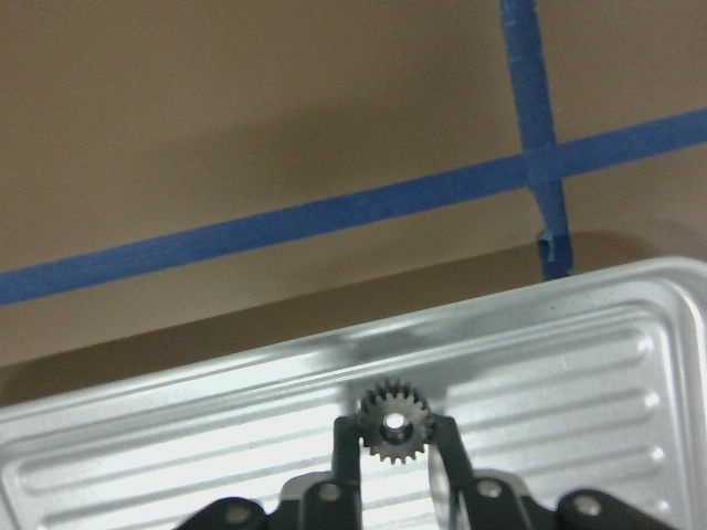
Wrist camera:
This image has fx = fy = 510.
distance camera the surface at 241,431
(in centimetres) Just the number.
16.5
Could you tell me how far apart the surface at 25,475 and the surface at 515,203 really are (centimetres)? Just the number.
18.0
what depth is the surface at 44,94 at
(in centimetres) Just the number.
14.9
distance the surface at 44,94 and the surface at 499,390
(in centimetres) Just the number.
16.4
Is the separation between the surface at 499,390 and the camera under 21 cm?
yep
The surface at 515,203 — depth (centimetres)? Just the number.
15.4
